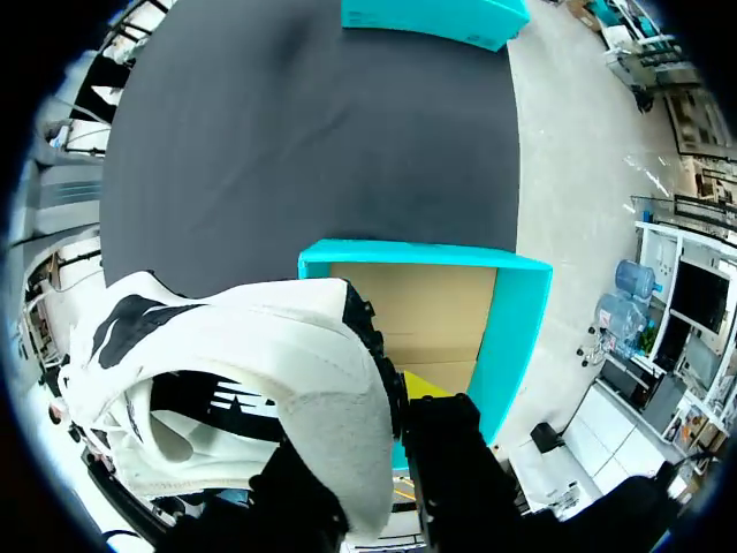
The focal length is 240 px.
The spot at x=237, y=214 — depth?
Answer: 32.6 cm
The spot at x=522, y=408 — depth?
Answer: 163.2 cm
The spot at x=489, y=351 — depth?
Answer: 39.3 cm
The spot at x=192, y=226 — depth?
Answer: 31.9 cm
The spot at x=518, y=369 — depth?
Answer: 30.1 cm
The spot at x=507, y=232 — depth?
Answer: 37.7 cm
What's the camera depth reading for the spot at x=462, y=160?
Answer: 33.7 cm
